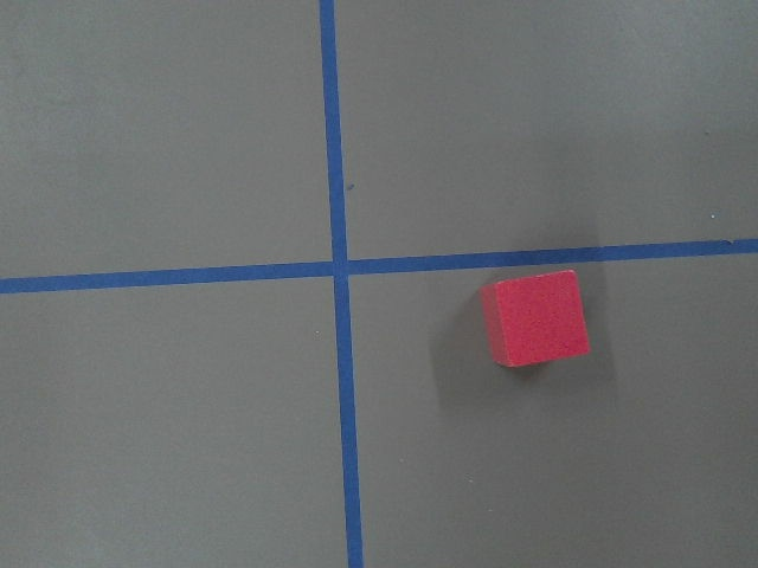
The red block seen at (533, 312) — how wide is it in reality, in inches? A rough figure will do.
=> 2 inches
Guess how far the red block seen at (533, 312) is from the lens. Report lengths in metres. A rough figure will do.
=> 0.32 metres
